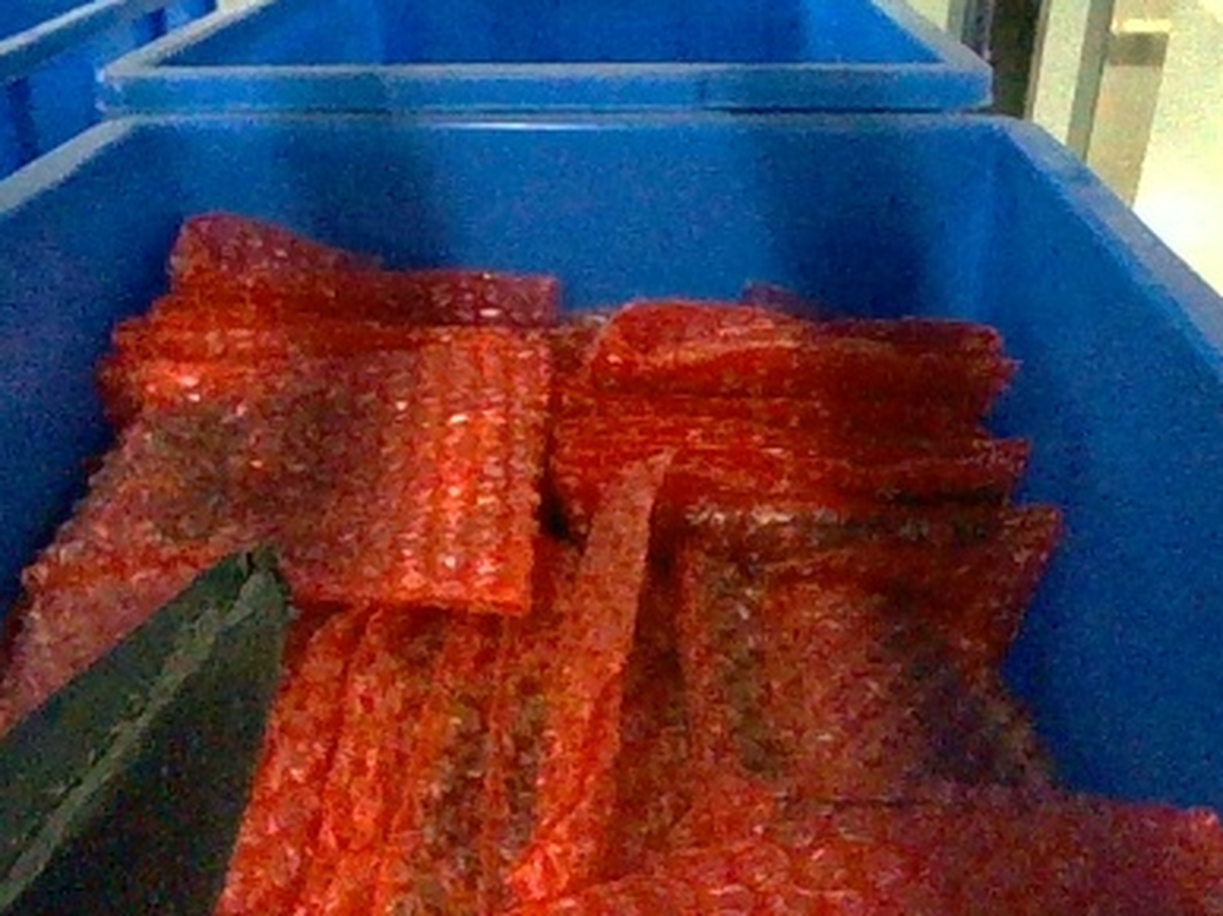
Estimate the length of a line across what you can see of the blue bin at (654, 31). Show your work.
Physical span ≈ 35.0 cm
Endpoints: (181, 31), (940, 31)
Span in the image = 940 - 181 = 759 px
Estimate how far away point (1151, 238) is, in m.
0.360
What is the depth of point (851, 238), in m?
0.493
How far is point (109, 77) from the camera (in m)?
0.487
